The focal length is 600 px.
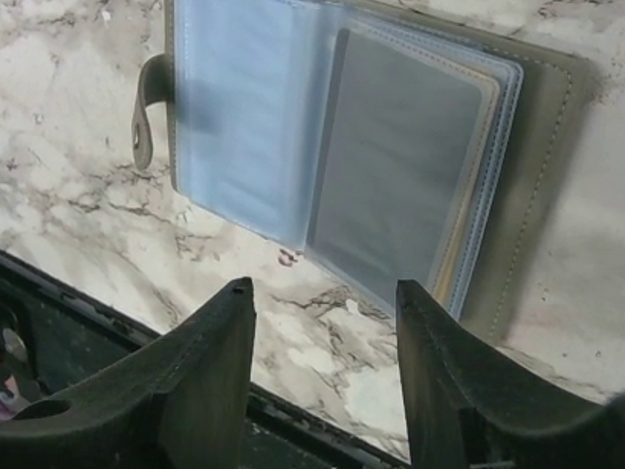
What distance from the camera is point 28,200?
1.253ft

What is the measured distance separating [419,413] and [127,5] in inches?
8.69

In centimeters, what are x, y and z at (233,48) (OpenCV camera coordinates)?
(-2.8, -6.7, 21.3)

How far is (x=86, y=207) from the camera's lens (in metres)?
0.343

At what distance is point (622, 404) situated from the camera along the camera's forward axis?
0.109ft

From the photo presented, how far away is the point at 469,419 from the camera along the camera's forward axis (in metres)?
0.065

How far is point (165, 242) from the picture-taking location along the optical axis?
1.016 ft

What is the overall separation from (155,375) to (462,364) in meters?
0.045

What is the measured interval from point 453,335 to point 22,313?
43.0 cm

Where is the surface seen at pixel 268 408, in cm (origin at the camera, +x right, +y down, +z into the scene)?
(-2.3, 9.1, 32.0)

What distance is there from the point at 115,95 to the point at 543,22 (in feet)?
0.660

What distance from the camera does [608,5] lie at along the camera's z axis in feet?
0.479

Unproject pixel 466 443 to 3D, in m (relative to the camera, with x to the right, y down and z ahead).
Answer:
(0.016, 0.021, 0.061)

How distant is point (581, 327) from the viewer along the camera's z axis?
0.619 ft

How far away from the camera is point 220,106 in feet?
0.747

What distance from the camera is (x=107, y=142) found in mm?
304

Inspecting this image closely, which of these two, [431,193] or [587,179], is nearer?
[587,179]

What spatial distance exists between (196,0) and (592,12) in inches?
5.31

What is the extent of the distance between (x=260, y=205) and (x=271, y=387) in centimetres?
11.3

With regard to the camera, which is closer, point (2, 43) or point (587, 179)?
point (587, 179)

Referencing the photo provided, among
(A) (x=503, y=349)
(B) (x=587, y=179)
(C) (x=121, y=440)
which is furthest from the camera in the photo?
(A) (x=503, y=349)

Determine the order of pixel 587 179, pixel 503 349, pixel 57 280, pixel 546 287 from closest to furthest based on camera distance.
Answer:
pixel 587 179 → pixel 546 287 → pixel 503 349 → pixel 57 280

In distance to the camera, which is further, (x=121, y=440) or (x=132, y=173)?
(x=132, y=173)
